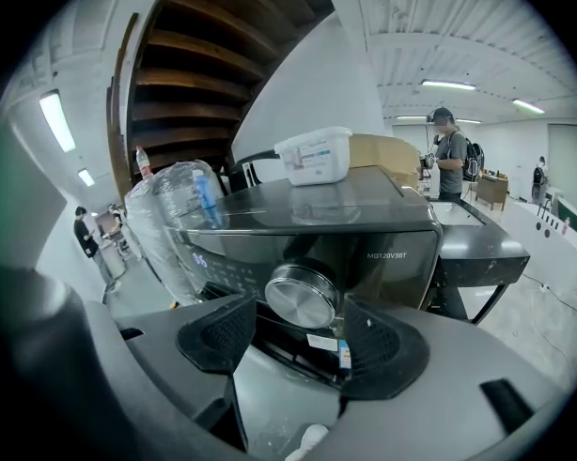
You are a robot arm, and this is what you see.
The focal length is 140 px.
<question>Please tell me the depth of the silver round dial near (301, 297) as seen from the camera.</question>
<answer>4.1 inches</answer>
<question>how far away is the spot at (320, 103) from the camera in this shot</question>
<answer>41.7 inches</answer>
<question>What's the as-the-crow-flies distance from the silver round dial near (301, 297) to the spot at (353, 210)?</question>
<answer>3.4 inches</answer>
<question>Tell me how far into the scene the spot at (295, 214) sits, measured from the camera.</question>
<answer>5.3 inches</answer>
